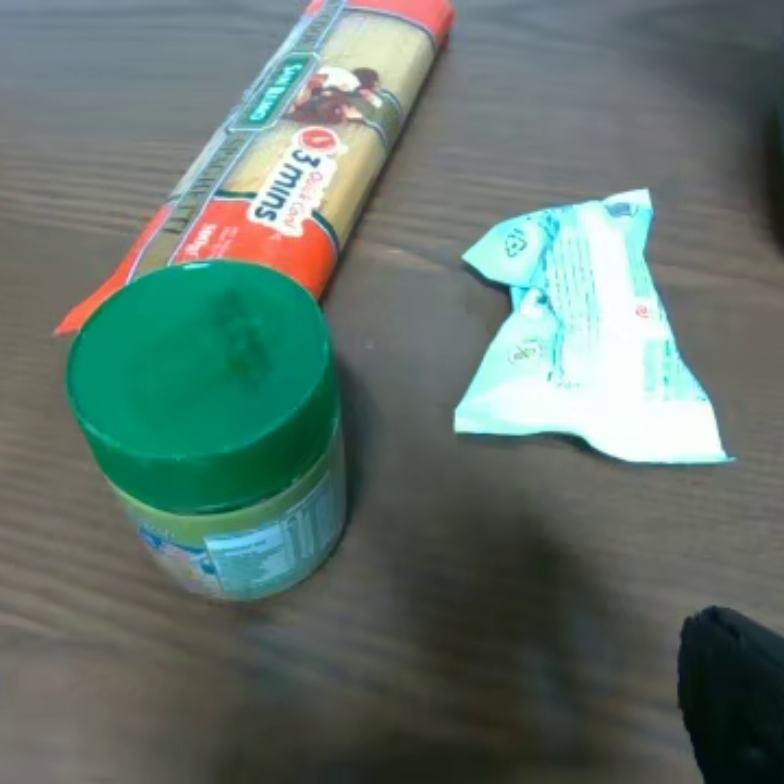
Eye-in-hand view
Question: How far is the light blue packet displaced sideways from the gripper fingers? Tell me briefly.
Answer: For the light blue packet: 3.1 in right.

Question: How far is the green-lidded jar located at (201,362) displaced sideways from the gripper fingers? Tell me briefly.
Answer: For the green-lidded jar: 1.2 in left.

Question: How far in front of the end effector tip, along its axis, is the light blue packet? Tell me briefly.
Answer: Roughly 5.2 in ahead of the tips.

